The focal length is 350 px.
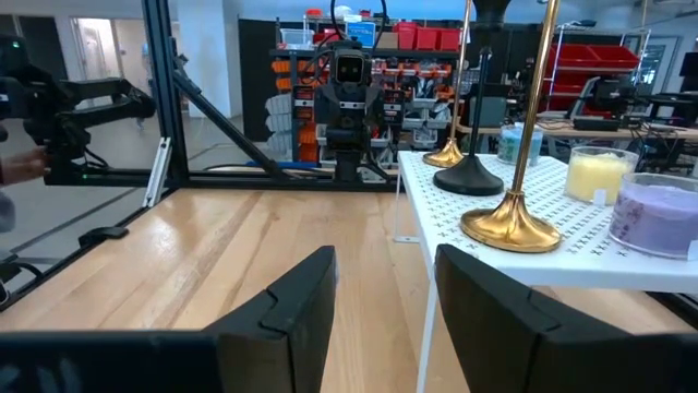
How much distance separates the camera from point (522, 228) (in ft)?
0.776

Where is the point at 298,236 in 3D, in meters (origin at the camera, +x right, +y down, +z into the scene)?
(-0.081, 0.058, 0.550)

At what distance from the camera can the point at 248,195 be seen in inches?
28.38

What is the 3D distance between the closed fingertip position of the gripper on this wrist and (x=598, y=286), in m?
0.172

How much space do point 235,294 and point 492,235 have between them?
29.5 cm

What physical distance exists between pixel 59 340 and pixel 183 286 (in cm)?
42.5

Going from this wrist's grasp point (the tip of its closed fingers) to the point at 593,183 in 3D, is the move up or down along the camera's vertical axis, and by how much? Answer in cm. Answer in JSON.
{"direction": "up", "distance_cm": 3.2}

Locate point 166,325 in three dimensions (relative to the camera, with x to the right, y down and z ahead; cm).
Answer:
(-18.3, 12.6, 35.0)

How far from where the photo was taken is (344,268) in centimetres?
46.5

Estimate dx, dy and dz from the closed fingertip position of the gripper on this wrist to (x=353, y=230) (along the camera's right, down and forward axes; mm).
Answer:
(-5, 33, 464)

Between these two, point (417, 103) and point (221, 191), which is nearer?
point (221, 191)

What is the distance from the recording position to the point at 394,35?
2.098m

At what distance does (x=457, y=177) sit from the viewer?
0.339 m

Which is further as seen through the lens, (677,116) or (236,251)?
(677,116)

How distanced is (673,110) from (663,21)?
4.005 ft

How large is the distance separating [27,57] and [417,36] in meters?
1.936

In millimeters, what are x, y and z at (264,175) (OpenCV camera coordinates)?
(-190, -53, 780)

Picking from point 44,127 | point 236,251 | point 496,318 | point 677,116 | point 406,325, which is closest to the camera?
point 496,318

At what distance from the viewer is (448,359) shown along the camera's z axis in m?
0.319

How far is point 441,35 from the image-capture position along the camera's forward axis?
211.6 centimetres

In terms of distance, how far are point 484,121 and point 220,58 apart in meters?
3.064

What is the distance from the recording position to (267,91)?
3648 millimetres

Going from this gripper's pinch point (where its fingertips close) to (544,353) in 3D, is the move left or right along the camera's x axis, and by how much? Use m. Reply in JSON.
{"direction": "right", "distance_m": 0.020}

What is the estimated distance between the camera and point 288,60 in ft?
8.379

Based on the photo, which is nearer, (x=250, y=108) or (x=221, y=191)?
(x=221, y=191)

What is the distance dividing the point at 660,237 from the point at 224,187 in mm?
711

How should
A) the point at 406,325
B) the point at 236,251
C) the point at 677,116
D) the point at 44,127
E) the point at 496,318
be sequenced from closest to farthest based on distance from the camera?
the point at 496,318 → the point at 406,325 → the point at 236,251 → the point at 44,127 → the point at 677,116
